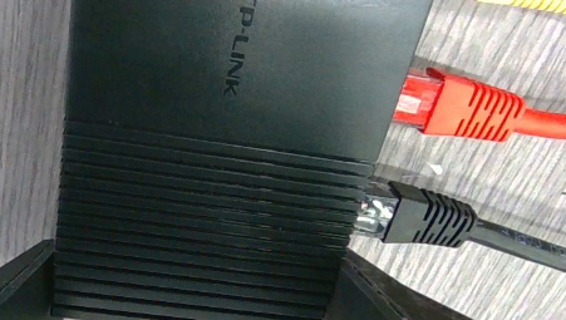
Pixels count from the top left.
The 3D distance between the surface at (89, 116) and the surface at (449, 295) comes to 123 mm.
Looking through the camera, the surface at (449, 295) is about 172 mm away.
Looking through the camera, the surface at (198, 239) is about 116 mm away.
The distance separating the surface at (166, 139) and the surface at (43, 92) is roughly 41 mm.
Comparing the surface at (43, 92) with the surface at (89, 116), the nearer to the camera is the surface at (89, 116).
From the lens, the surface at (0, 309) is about 91 mm away.
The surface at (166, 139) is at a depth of 106 mm.
